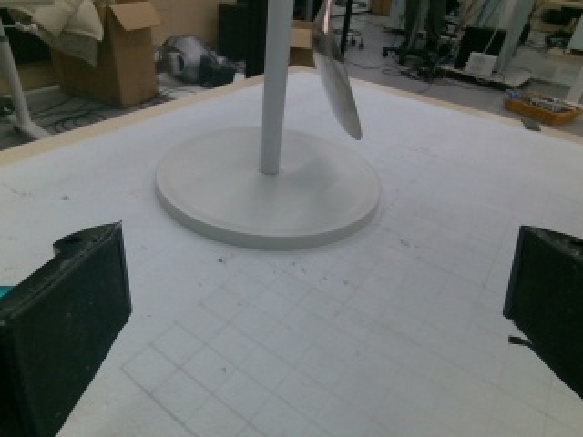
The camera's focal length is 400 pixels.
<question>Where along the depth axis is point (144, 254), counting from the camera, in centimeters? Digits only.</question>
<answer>28.1</answer>
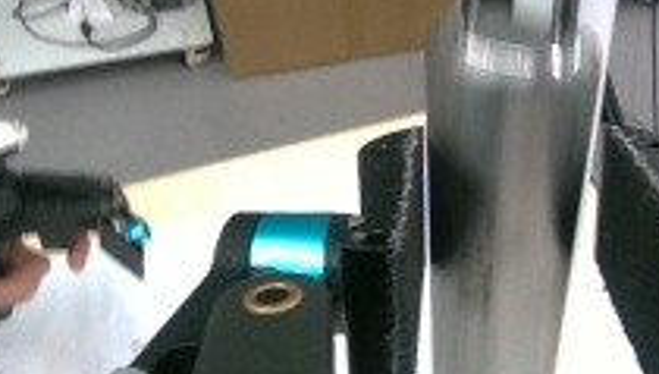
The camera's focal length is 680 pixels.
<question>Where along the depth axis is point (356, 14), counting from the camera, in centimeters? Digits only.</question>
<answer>202.1</answer>
